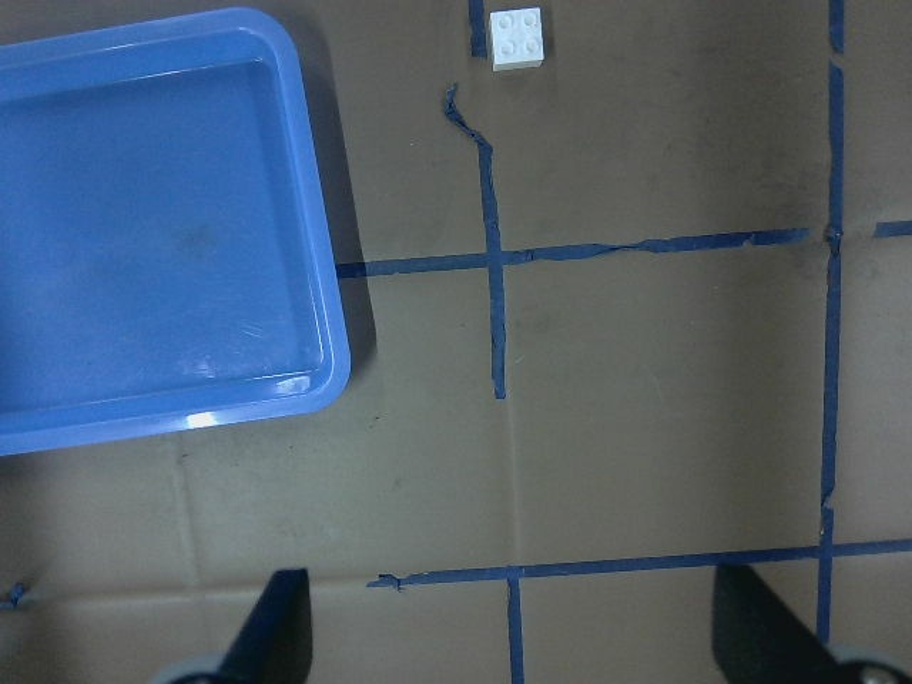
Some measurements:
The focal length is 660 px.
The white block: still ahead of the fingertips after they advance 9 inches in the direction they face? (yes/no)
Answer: yes
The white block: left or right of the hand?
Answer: The white block? right.
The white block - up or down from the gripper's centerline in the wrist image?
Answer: Move up in the image.
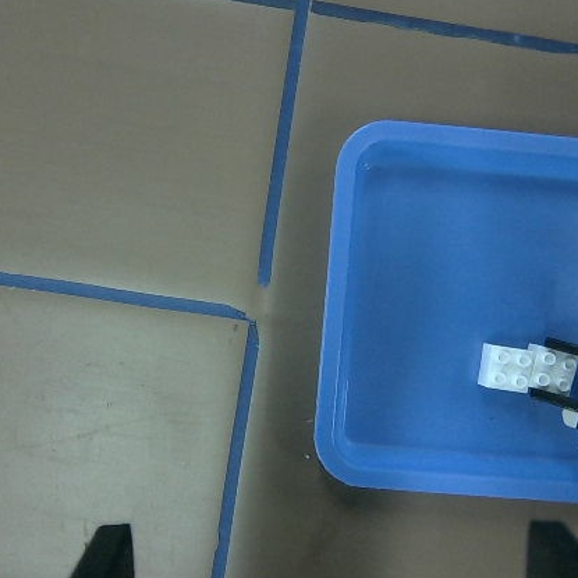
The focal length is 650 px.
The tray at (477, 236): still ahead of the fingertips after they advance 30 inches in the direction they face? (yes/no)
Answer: no
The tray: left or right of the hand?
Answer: The tray? right.
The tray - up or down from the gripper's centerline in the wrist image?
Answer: Move up in the image.
